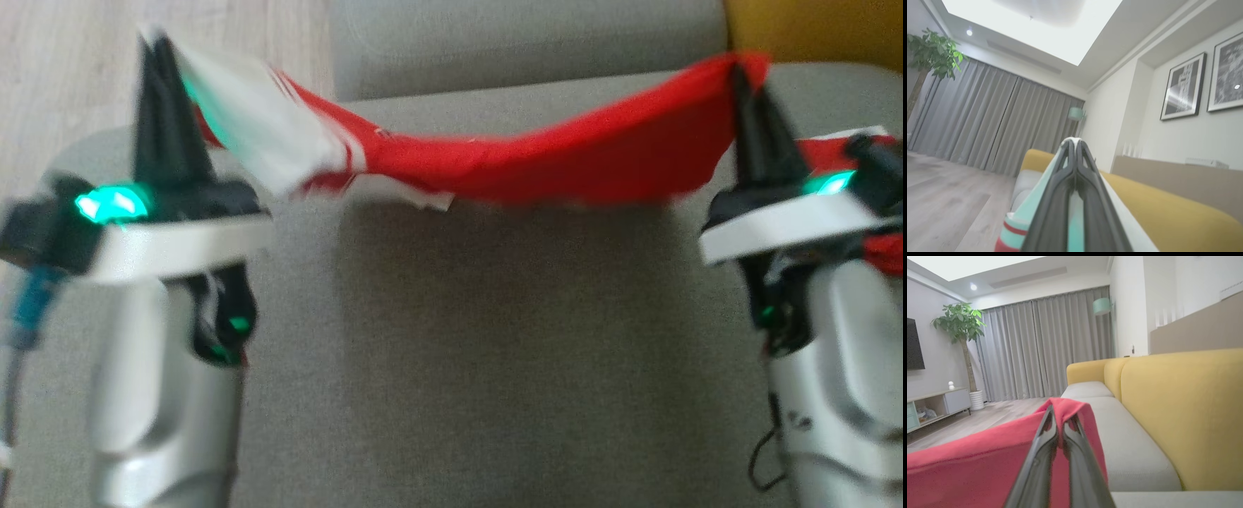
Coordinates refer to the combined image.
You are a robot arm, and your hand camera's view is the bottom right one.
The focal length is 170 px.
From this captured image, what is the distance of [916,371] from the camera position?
7.303 ft

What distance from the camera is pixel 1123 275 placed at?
2426 millimetres

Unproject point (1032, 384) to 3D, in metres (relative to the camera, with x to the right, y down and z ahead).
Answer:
(-0.956, 0.044, 3.779)

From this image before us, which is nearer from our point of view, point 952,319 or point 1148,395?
point 1148,395

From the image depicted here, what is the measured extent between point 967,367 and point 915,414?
138.4 cm

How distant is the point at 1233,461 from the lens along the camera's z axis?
17.88 inches

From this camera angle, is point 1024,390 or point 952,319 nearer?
point 952,319

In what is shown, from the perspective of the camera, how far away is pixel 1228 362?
0.47m

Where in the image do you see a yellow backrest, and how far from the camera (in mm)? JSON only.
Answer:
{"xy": [1202, 413], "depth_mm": 488}

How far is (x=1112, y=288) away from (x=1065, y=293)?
896 mm

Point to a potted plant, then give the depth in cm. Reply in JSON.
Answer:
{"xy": [962, 325], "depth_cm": 283.9}

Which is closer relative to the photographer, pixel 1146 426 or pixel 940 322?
pixel 1146 426

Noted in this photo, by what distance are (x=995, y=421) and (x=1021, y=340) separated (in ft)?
6.65

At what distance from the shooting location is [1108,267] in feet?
10.77

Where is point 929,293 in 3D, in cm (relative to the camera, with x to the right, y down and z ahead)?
(-236.8, -146.0, 265.1)

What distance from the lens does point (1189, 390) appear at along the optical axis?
0.54 meters

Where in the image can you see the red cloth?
(974, 462)

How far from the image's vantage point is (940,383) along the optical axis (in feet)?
8.61

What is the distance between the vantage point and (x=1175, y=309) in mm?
1610

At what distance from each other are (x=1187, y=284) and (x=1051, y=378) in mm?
2766
